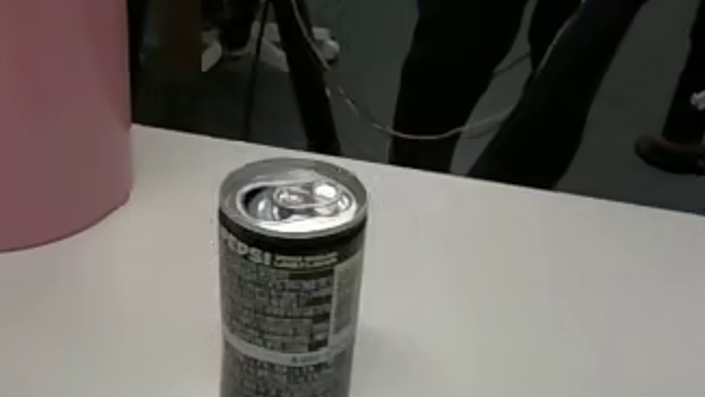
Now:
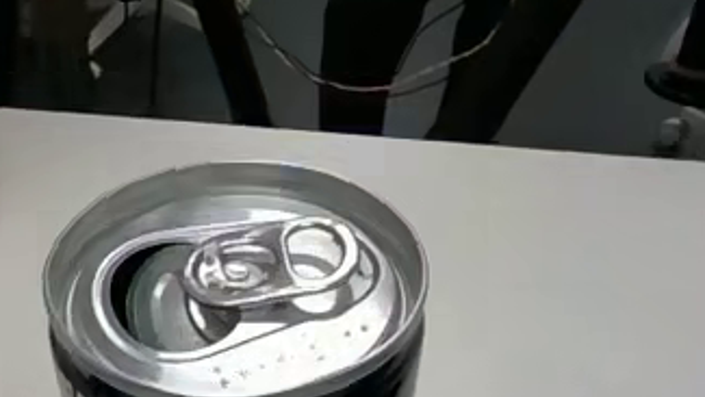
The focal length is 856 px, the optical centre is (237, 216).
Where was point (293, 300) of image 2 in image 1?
[314, 208]
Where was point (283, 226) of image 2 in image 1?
[313, 183]
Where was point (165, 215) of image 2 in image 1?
[266, 176]
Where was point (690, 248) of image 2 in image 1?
[586, 251]
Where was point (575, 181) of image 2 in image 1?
[525, 205]
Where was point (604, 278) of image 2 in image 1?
[523, 262]
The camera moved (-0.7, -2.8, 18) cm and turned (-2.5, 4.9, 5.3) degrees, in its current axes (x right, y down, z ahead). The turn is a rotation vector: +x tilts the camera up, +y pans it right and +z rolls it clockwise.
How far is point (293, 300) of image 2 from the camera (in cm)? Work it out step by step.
Match in image 1: (314, 208)
Lens distortion: small
With the camera's turn undone = (314, 208) rotated by (2.5, -4.9, -5.3) degrees = (238, 167)
Parallax in y = 167 − 300 = -133 px
Pixels from centre = 167 − 216 = -49 px
Depth = (focal length × move down − pixels from centre × move ahead) ÷ parallax = (856 × (-2.8) − (-49) × 18) ÷ (-133) = (-2396.8 − (-882)) ÷ (-133) = -1514.8 ÷ (-133) = 11.4 cm
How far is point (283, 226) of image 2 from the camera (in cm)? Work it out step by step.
Match in image 1: (313, 183)
Lens distortion: small
With the camera's turn undone = (313, 183) rotated by (2.5, -4.9, -5.3) degrees = (235, 142)
Parallax in y = 142 − 226 = -84 px
Pixels from centre = 142 − 216 = -74 px
Depth = (focal length × move down − pixels from centre × move ahead) ÷ parallax = (856 × (-2.8) − (-74) × 18) ÷ (-84) = (-2396.8 − (-1332)) ÷ (-84) = -1064.8 ÷ (-84) = 12.7 cm
